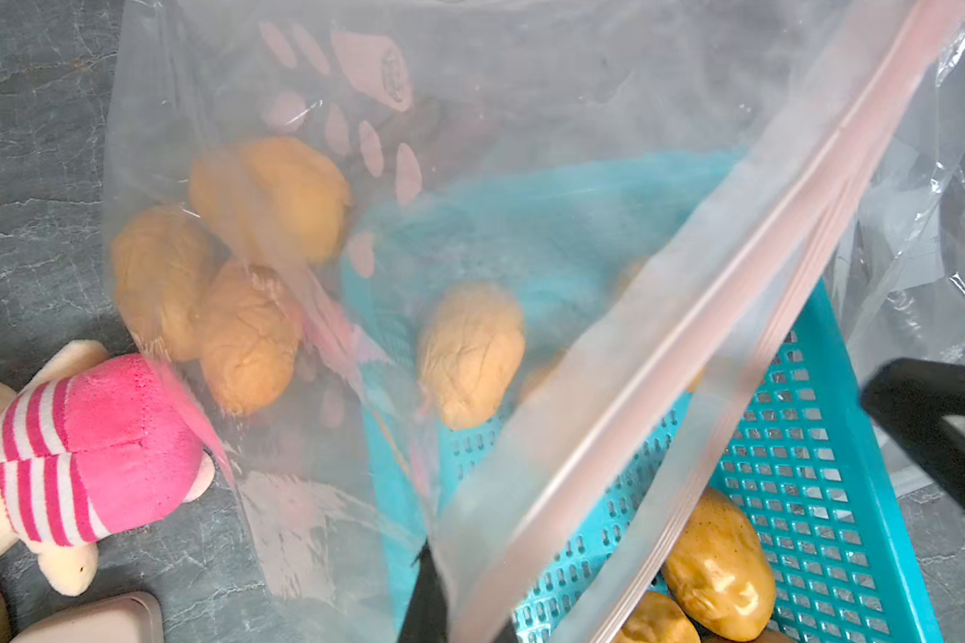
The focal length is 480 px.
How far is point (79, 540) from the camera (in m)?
0.25
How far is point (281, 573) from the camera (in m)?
0.29
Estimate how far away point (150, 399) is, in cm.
26.0
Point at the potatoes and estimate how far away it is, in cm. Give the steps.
Position in the image: (251, 336)
Endpoints: (200, 330), (296, 351)
Span in the image = √((296 − 200)² + (351 − 330)²) = 98 px
Real span ≈ 5.1 cm
Depth = focal length × real span ÷ span in the image = 480 × 5.1 ÷ 98 = 25.0 cm
